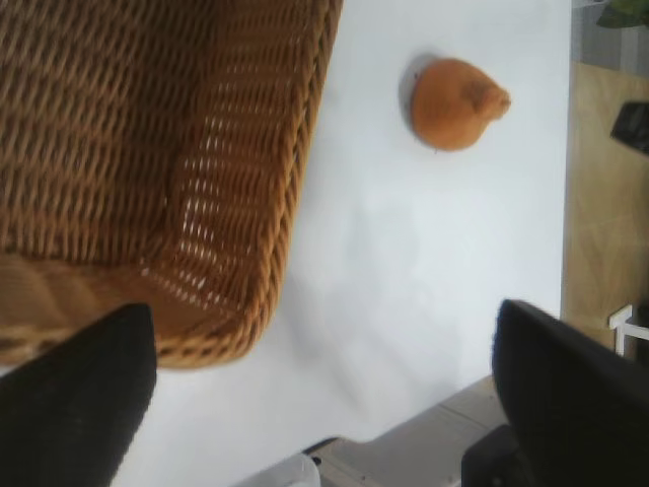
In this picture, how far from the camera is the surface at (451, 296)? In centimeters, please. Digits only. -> 52.4
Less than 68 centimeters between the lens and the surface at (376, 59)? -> Yes
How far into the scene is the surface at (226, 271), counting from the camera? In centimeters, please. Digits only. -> 26.3
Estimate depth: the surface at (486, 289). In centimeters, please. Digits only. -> 56.5
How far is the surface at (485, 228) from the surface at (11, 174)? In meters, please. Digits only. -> 0.440
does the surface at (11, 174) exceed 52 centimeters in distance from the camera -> No
